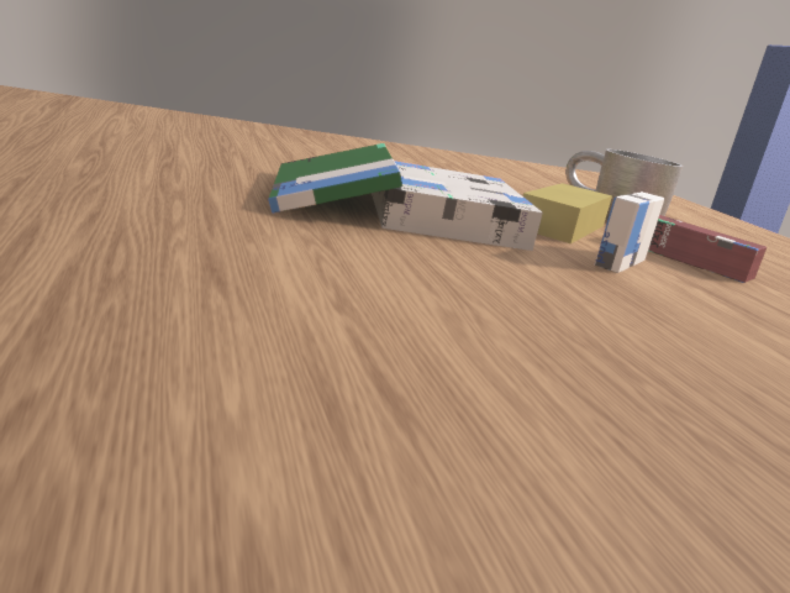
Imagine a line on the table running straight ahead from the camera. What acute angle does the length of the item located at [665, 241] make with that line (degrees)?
50 deg
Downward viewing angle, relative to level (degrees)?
20 deg
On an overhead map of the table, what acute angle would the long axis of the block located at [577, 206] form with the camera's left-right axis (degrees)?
60 deg
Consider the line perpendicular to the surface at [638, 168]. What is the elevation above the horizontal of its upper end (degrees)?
0 deg
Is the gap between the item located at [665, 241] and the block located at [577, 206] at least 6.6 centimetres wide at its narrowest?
No
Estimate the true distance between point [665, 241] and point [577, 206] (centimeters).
8.2 centimetres
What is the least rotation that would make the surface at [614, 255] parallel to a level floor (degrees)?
90 deg
